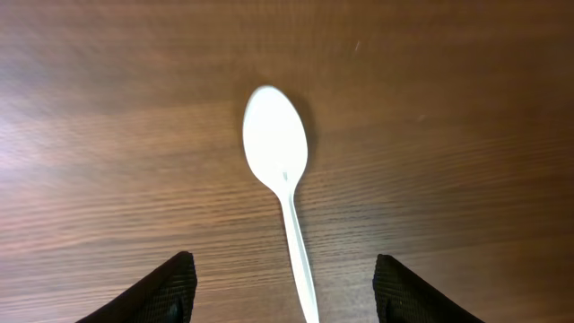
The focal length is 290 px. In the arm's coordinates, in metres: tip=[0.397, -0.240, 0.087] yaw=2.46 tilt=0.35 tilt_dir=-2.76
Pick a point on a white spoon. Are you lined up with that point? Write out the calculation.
White spoon: pixel (273, 131)
Where the gripper would land: (259, 196)
Gap right in the picture ≈ 0.008 m
Gap up in the picture ≈ 0.043 m
Picture right, in the arm's axes = (cos(yaw), sin(yaw)) = (cos(2.46), sin(2.46)) = (-0.777, 0.630)
Picture up, in the arm's axes = (-sin(yaw), cos(yaw)) = (-0.630, -0.777)
Move = gap right × picture right + gap up × picture up = 0.008 × (-0.777, 0.630) + 0.043 × (-0.630, -0.777) = (-0.033, -0.028) m
Target = tip + move = (0.397, -0.240) + (-0.033, -0.028) = (0.364, -0.268) m
Length of the move = √((-0.033)² + (-0.028)²) = 0.043 m
Lined up (within 0.02 m)? 0.043 ≥ 0.02, so no
